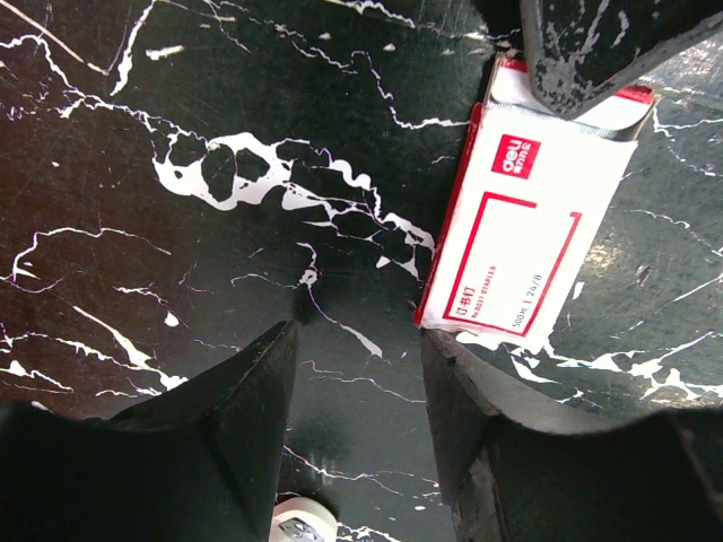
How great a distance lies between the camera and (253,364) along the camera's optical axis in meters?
0.103

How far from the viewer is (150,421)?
67 mm

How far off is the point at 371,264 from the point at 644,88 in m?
0.087

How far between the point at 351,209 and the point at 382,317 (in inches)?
1.57

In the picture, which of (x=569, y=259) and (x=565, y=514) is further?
(x=569, y=259)

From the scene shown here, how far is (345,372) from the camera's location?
0.540 feet

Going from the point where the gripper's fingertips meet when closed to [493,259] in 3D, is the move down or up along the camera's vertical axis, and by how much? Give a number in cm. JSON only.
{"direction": "up", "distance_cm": 2.4}

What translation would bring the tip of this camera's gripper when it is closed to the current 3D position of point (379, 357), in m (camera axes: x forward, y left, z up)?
(0.010, -0.008, -0.010)

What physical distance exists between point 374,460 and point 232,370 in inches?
4.25

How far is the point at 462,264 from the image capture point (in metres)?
0.128

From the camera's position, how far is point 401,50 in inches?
4.50

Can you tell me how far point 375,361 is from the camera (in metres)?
0.161

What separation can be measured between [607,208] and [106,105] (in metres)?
0.151

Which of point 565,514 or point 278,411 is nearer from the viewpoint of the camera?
point 565,514

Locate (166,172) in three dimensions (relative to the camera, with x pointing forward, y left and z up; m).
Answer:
(0.138, 0.062, 0.032)

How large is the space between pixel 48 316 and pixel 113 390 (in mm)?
40

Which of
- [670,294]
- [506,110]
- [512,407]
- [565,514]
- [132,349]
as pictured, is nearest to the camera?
[565,514]

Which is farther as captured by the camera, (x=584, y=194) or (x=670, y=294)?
(x=670, y=294)

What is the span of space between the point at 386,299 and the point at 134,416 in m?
0.091

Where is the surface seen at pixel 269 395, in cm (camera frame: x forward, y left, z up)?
(10.9, 2.3, -3.0)

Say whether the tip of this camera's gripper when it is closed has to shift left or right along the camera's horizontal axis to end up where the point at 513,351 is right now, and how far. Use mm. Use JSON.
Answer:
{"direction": "right", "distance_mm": 54}

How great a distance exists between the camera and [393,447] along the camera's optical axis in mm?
179

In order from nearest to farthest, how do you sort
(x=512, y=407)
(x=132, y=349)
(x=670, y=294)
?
(x=512, y=407)
(x=670, y=294)
(x=132, y=349)

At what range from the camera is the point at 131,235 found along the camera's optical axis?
0.150 m

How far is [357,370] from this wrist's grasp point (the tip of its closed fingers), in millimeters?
22

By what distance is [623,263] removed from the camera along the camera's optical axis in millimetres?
133

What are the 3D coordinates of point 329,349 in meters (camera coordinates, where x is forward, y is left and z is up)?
(0.161, 0.012, -0.027)
